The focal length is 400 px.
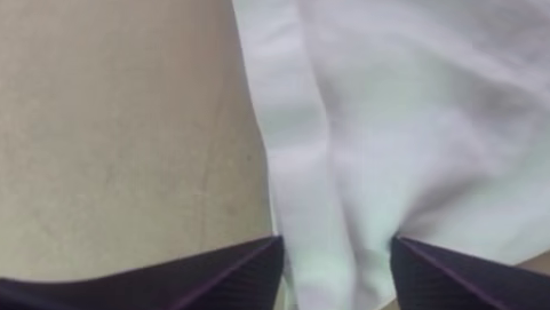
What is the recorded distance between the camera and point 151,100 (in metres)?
0.12

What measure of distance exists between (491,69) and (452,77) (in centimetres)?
1.7

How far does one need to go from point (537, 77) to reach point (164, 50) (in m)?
0.13

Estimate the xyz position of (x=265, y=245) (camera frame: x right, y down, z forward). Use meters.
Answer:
(-0.003, 0.022, 0.096)

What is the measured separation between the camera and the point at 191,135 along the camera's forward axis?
0.397 ft

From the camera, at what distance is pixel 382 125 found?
11.4 cm

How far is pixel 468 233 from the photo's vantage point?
0.383 feet

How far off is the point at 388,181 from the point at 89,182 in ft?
0.31

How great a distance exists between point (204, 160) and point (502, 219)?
0.331ft

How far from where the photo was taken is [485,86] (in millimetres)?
116

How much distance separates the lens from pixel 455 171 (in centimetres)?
11.5

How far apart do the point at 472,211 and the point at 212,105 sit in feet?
0.30

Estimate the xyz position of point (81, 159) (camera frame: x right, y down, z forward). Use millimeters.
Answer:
(-64, 2, 118)

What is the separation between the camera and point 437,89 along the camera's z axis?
11.5 cm

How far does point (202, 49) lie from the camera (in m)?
0.12

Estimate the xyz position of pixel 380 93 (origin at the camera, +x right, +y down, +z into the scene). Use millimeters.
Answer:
(31, -19, 115)

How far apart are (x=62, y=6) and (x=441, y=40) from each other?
0.13 m

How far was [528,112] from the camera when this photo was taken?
0.12m
